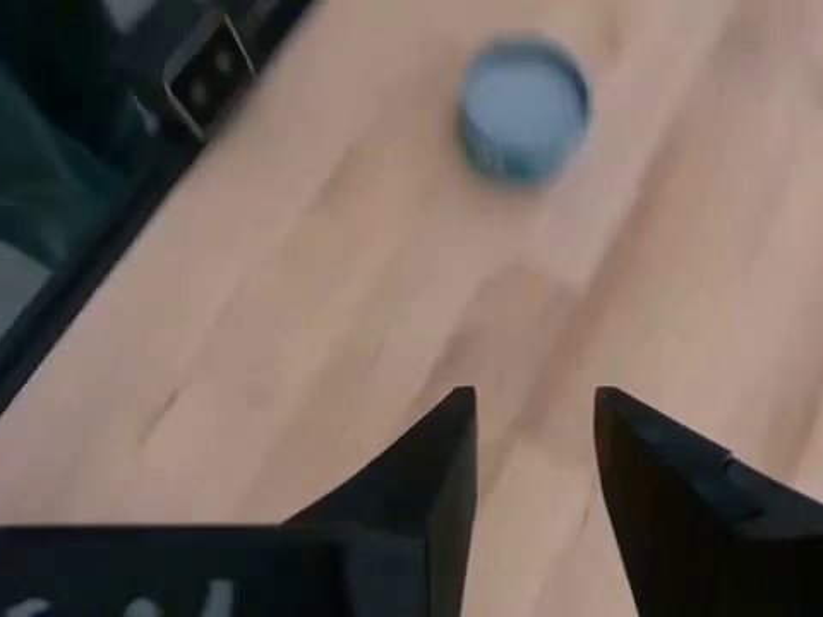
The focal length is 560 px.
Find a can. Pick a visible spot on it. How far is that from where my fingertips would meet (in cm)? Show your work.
Where the fingertips would meet: at (544, 406), depth: about 10.9 cm
Can: at (525, 105), depth: about 27.0 cm
Ahead = object depth - fingertip depth = 27.0 - 10.9 = 16.1 cm
Right of the fingertips: about 0.7 cm
Down from the fingertips: about -11.8 cm
Distance = sqrt(ahead^2 + right^2 + down^2) = sqrt(16.1^2 + 0.7^2 + (-11.8)^2) = 20.0 cm
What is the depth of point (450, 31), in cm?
29.0
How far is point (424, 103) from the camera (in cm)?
28.0
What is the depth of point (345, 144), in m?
0.270
